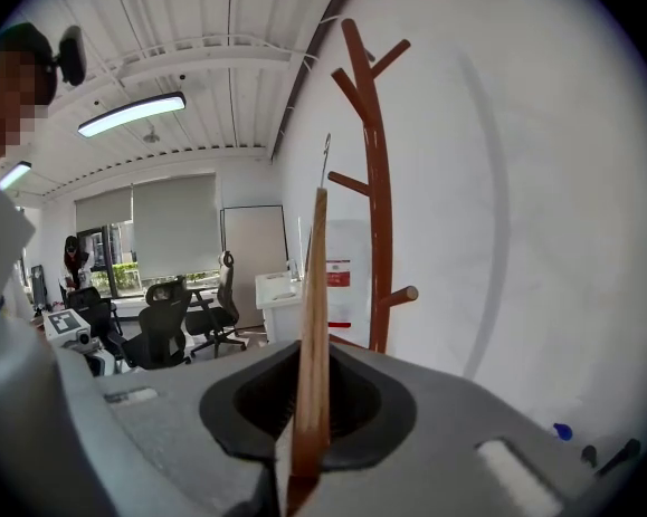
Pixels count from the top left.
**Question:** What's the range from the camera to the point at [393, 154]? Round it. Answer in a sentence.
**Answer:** It's 51 cm away.

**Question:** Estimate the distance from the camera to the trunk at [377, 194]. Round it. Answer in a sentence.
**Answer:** Its depth is about 23 cm.

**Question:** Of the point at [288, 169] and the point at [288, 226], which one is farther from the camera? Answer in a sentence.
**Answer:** My answer is the point at [288, 226].

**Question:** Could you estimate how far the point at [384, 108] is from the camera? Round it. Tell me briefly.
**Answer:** Somewhere near 49 cm.

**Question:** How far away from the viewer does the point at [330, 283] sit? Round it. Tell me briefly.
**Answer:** Close to 63 cm.

